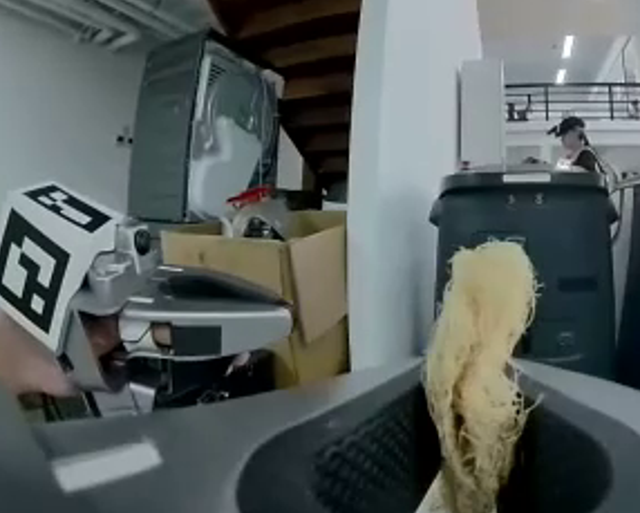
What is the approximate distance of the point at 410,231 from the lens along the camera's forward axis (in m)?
1.183

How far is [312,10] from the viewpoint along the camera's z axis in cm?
183.8

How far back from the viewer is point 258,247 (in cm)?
86.7

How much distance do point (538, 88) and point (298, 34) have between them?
4790 mm

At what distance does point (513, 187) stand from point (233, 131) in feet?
4.345

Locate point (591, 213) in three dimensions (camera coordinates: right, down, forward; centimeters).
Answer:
(72.6, -9.8, 70.9)

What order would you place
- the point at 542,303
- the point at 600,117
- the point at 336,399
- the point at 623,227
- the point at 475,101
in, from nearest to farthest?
the point at 336,399, the point at 542,303, the point at 623,227, the point at 475,101, the point at 600,117

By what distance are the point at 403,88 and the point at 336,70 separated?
1425 mm

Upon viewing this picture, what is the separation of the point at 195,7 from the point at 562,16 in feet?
16.555

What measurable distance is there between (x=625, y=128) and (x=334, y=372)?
6.037 m

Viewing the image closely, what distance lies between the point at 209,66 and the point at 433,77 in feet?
3.319

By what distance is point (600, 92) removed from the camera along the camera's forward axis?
12.936 feet

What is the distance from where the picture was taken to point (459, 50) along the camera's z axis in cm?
183.3

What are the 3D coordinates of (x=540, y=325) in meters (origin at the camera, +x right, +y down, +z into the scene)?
(0.582, 0.217, 0.795)

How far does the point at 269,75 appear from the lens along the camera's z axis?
5.792 feet

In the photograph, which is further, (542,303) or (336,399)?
(542,303)

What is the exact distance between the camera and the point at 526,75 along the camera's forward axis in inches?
179.88

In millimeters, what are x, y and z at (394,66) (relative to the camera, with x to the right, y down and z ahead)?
(201, -603, 964)

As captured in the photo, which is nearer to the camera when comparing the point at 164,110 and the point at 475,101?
the point at 164,110

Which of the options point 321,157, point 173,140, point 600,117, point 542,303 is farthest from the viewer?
point 600,117

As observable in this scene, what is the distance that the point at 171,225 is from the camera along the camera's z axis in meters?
1.570

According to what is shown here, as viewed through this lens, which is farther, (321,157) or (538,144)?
(538,144)

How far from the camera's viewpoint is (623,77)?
3628 mm
